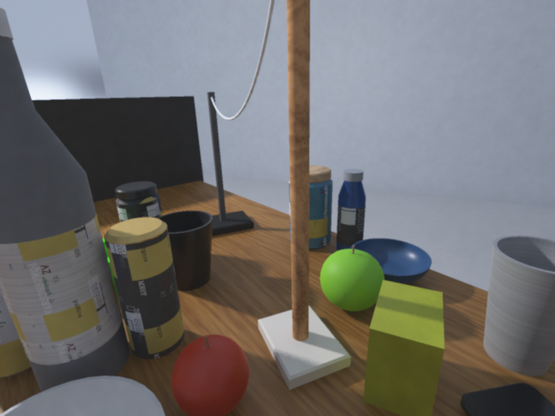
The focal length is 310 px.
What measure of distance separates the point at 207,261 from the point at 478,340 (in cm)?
32.3

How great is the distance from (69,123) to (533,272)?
2.885 feet

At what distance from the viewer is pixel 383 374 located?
0.238 metres

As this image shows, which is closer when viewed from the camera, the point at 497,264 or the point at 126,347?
the point at 497,264

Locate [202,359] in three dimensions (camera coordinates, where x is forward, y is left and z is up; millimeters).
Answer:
(232, 56, -115)

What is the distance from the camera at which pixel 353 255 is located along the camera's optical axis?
34.9 centimetres

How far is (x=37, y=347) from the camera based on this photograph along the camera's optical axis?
0.804ft

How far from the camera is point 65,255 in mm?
233

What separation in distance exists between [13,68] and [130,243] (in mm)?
145

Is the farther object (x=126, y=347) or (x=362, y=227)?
(x=362, y=227)

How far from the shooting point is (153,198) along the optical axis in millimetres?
465

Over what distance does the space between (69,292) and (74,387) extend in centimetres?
7.6

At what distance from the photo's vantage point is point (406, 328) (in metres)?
0.229

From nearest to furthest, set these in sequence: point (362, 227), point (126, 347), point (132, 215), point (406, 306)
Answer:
point (406, 306) → point (126, 347) → point (132, 215) → point (362, 227)

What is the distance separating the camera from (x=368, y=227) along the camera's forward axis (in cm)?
249.6

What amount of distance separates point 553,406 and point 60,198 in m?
0.406

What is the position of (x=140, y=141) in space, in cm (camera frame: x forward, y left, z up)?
(83.3, 37.2, 18.0)

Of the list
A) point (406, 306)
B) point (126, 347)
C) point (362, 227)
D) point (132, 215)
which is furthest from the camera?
point (362, 227)

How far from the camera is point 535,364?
10.49 inches

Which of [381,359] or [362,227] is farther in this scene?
[362,227]

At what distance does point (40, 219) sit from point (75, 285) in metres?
0.059

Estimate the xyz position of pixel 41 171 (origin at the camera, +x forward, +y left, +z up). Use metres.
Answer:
(0.215, 0.166, 0.026)

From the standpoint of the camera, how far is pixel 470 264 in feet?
6.292
